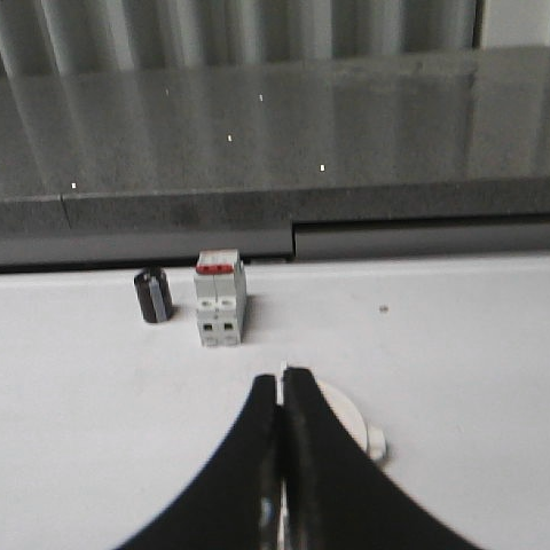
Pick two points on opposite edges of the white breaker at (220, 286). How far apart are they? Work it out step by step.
Actual size ≈ 8.3 cm
Endpoints: (220, 250), (220, 344)
Size in the image = 344 − 250 = 94 px
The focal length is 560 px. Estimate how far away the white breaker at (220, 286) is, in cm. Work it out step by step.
Depth = focal length × actual size ÷ size in the image = 560 × 8.3 ÷ 94 = 49.4 cm
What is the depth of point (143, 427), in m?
0.42
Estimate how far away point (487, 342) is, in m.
0.48
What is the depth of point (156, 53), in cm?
109.1
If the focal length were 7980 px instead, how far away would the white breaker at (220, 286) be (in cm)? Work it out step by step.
Depth = focal length × actual size ÷ size in the image = 7980 × 8.3 ÷ 94 = 704.6 cm
